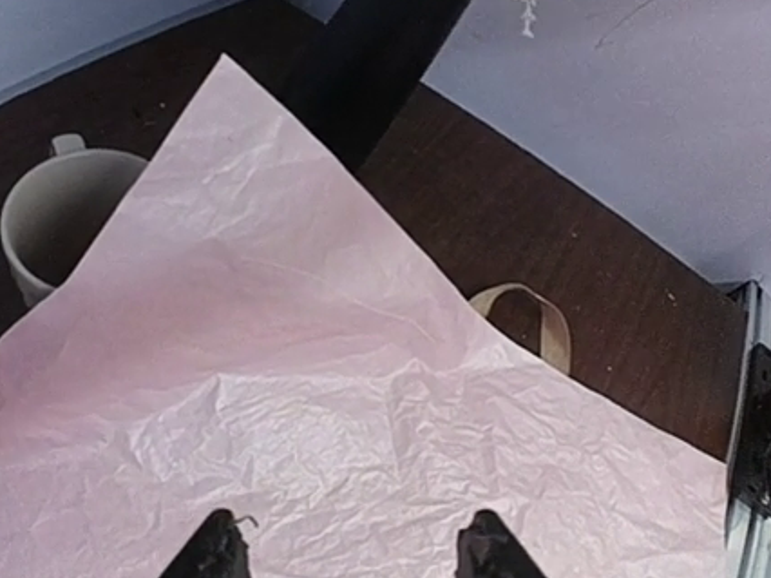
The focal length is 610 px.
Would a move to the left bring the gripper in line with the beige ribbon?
no
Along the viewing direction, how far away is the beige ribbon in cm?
48.4 centimetres
